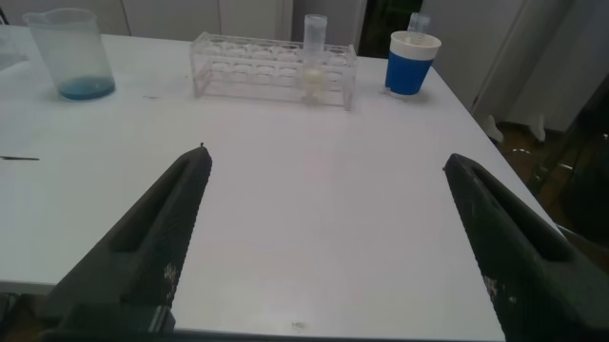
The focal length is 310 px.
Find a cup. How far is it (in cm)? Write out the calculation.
Position in the image: (415, 47)
Edge pixels: (408, 95), (417, 32)
Size in pixels = sqrt((417 - 408)^2 + (95 - 32)^2) = 64 px
Actual size: about 9.8 cm
Distance = focal length * actual size / size in pixels = 310 * 9.8 / 64 = 47.5 cm
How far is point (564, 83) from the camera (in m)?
1.658
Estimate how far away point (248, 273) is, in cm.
25.1
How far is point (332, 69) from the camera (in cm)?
45.4
